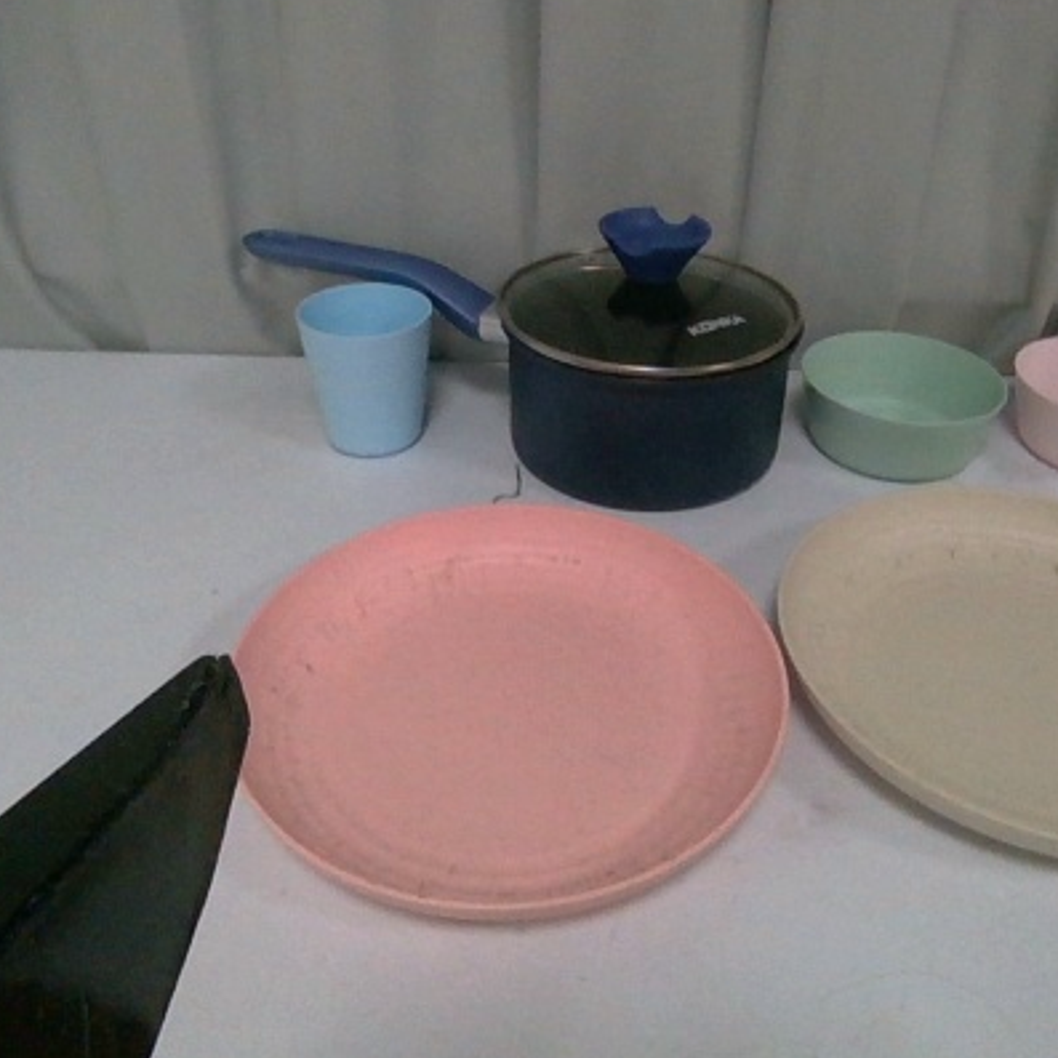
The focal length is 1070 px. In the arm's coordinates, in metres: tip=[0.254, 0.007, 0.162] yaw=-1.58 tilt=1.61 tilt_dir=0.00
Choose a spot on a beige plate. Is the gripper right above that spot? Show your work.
Beige plate: pixel (1054, 670)
Where the gripper would land: below the image
Gap right in the image ~ 0.219 m
Gap up in the image ~ 0.288 m
Image right, in the arm's axes = (cos(yaw), sin(yaw)) = (cos(-1.58), sin(-1.58)) = (-0.009, -1.000)
Image up, in the arm's axes = (-sin(yaw), cos(yaw)) = (1.000, -0.009)
Move = gap right * image right + gap up * image up = 0.219 * (-0.009, -1.000) + 0.288 * (1.000, -0.009) = (0.286, -0.222) m
Goal = tip + move = (0.254, 0.007) + (0.286, -0.222) = (0.540, -0.215) m
Distance to move = sqrt(0.286**2 + (-0.222)**2) = 0.362 m
Lined up (within 0.02 m)? 0.362 >= 0.02, so no
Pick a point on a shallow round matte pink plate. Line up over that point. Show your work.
Shallow round matte pink plate: pixel (510, 707)
Where the gripper would land: below the image
Gap right in the image ~ -0.020 m
Gap up in the image ~ 0.266 m
Image right, in the arm's axes = (cos(yaw), sin(yaw)) = (cos(-1.58), sin(-1.58)) = (-0.009, -1.000)
Image up, in the arm's axes = (-sin(yaw), cos(yaw)) = (1.000, -0.009)
Move = gap right * image right + gap up * image up = -0.020 * (-0.009, -1.000) + 0.266 * (1.000, -0.009) = (0.266, 0.018) m
Goal = tip + move = (0.254, 0.007) + (0.266, 0.018) = (0.520, 0.025) m
Distance to move = sqrt(0.266**2 + 0.018**2) = 0.267 m
Lined up already (within 0.02 m)? 0.267 >= 0.02, so no
